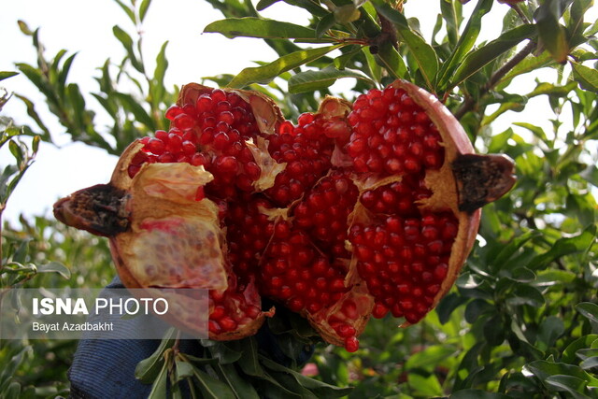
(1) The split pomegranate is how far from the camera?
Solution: 14.9 inches
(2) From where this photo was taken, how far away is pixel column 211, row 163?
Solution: 14.7 inches
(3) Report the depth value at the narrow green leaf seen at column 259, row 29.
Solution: 15.3 inches
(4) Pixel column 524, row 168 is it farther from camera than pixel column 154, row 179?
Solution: yep
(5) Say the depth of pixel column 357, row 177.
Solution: 14.8 inches
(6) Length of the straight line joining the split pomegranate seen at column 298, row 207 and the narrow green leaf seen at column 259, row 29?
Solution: 3.3 inches
